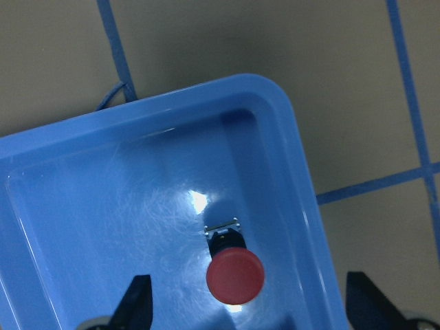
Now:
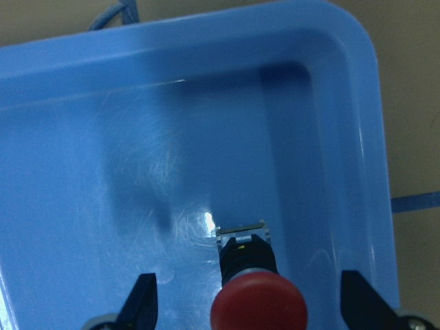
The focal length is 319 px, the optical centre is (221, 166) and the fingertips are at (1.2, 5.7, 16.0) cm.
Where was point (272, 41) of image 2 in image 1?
[225, 100]
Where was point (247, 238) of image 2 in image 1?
[225, 230]
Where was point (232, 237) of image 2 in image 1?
[215, 232]
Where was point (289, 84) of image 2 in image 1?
[241, 123]
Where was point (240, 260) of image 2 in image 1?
[221, 245]
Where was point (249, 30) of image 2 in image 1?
[208, 97]
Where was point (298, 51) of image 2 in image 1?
[243, 103]
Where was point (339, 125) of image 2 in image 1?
[276, 148]
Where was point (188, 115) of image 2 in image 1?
[176, 152]
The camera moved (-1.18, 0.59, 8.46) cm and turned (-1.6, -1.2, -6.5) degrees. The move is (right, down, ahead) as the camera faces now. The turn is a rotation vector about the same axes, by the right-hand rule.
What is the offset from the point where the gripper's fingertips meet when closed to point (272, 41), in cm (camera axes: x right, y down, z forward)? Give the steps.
Same point in image 1: (225, 100)
Lens distortion: small
Corrected for the turn = (225, 100) rotated by (1.6, 1.2, 6.5) degrees = (240, 92)
Shift in y = 92 - 41 = 51 px
Pixels from centre = 92 - 166 = -74 px
Depth = (focal length · move down - pixels from centre · move ahead) / shift = (319 · 0.59 - (-74) · 8.46) / 51 = (188.21 - (-626.04)) / 51 = 814.25 / 51 = 16.0 cm
Right of the camera = (x - centre x) · depth / focal length = (272 - 221) · 16.0 / 319 = 2.6 cm
Down from the camera = (y - centre y) · depth / focal length = (41 - 166) · 16.0 / 319 = -6.3 cm
From the fingertips = (right, down, depth) - fingertips = (2.6, -6.3, 16.0) - (1.2, 5.7, 16.0) = (1.4, -12.0, 0.0) cm
Between the fingers? no
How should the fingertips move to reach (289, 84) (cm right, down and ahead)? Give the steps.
Same point in image 1: (241, 123)
Lens distortion: small
Corrected for the turn = (241, 123) rotated by (1.6, 1.2, 6.5) degrees = (253, 117)
Shift in x = 253 - 289 = -36 px
Pixels from centre = 253 - 221 = 32 px
Depth = (focal length · move right - pixels from centre · move ahead) / shift = (319 · (-1.18) - 32 · 8.46) / (-36) = (-376.42 - 270.72) / (-36) = -647.14 / (-36) = 18.0 cm
Right of the camera = (x - centre x) · depth / focal length = (289 - 221) · 18.0 / 319 = 3.8 cm
Down from the camera = (y - centre y) · depth / focal length = (84 - 166) · 18.0 / 319 = -4.6 cm
From the fingertips = (right, down, depth) - fingertips = (3.8, -4.6, 18.0) - (1.2, 5.7, 16.0) = (2.6, -10.3, 2.0) cm
Between the fingers? no
